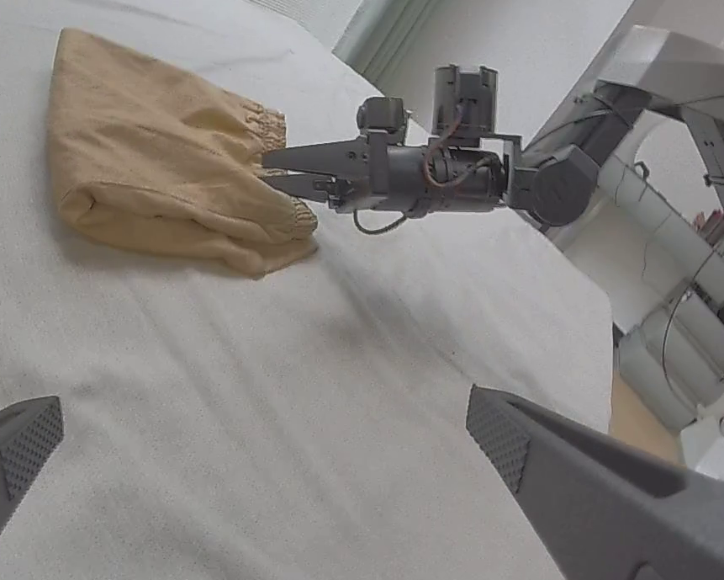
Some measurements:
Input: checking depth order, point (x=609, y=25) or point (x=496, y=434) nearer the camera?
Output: point (x=496, y=434)
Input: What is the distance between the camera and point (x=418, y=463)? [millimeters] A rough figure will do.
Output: 322
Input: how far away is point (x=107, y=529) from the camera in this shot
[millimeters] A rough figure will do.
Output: 164
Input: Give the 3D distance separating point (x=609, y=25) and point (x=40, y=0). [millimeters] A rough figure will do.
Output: 2112
